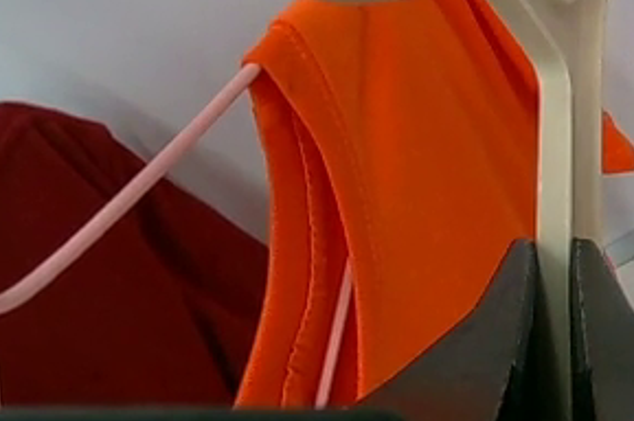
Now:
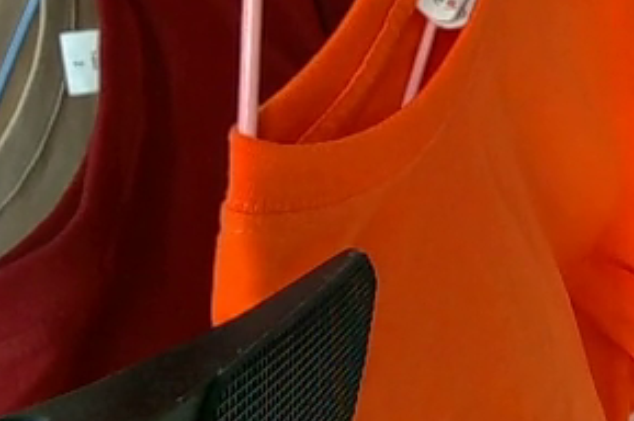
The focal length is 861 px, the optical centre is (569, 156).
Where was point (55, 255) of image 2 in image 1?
out of view
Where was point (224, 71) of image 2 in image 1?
out of view
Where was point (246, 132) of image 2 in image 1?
out of view
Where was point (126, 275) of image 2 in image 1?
out of view
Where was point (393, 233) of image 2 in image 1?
out of view
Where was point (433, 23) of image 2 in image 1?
out of view
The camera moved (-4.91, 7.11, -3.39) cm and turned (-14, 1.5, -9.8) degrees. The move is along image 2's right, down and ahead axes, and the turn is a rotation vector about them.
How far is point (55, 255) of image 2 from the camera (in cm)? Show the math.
In image 1: out of view, so can't triangulate
Depth ≈ 22.8 cm
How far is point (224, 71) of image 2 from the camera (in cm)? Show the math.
In image 1: out of view, so can't triangulate
Depth ≈ 34.5 cm
